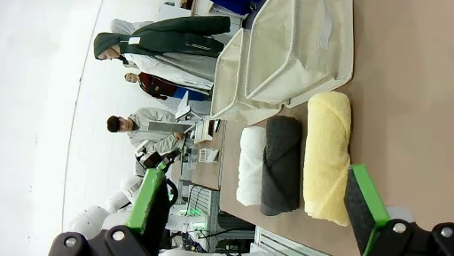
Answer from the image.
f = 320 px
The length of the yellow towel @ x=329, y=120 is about 21.5 centimetres.
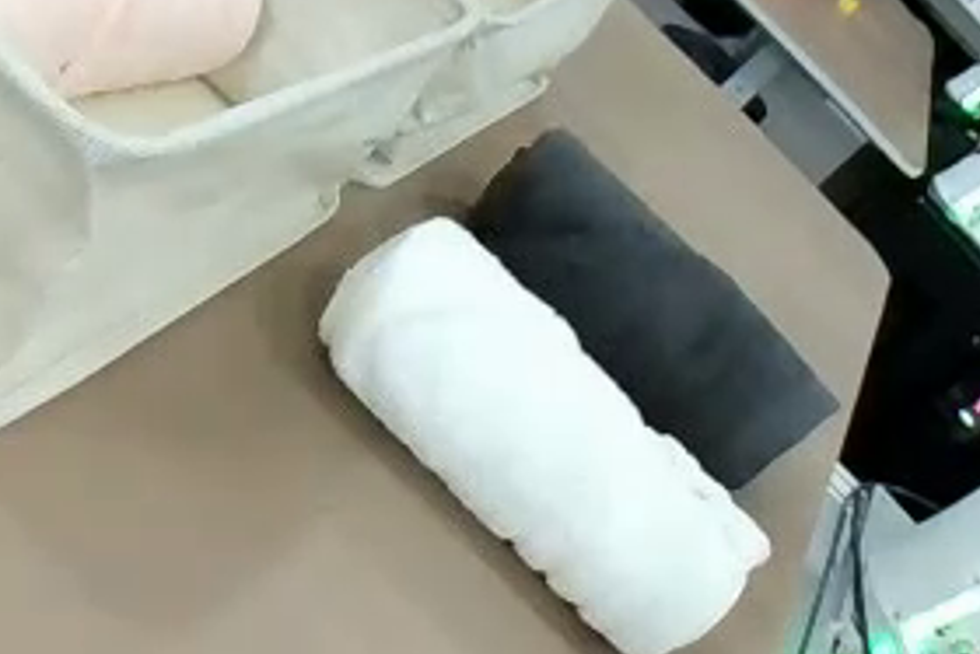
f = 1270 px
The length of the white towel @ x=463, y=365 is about 20.6 centimetres.
